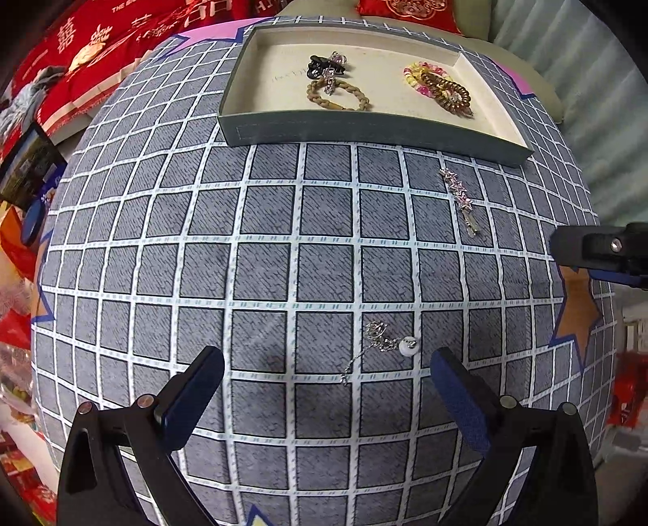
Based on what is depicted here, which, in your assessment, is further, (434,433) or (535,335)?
(535,335)

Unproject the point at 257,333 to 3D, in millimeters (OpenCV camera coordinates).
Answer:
(-41, 34, 142)

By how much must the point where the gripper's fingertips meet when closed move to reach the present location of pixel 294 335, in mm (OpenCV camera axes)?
(-19, -1, 13)

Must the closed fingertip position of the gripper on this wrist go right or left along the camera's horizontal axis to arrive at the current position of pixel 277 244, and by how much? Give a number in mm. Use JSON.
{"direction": "left", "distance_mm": 31}

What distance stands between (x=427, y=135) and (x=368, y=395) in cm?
19.5

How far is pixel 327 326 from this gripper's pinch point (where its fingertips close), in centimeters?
1.6

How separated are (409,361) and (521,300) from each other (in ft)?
0.379

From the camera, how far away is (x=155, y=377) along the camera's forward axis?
0.128 metres

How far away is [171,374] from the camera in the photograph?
5.13 inches

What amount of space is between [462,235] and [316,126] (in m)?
0.136

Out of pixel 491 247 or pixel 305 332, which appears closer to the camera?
pixel 305 332

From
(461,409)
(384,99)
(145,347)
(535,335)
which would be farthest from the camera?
(384,99)

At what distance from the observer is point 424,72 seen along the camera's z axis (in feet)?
0.621

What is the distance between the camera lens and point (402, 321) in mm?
150

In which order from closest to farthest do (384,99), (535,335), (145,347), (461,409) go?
(461,409), (145,347), (535,335), (384,99)

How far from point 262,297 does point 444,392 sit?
0.111 metres

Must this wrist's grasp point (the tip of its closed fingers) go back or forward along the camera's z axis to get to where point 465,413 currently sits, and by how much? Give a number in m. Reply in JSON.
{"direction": "back", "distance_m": 0.062}

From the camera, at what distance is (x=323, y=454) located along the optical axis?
0.417 ft

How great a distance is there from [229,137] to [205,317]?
13.2 cm

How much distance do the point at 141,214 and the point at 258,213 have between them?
10.1 centimetres

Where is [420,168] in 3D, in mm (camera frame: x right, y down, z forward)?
(75, -88, 178)

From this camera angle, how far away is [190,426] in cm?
6.7

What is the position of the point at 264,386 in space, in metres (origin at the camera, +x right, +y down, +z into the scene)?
(-0.037, 0.065, 0.135)

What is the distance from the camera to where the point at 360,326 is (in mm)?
147

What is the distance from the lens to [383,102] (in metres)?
0.190

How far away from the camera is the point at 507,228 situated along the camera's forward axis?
0.570 feet
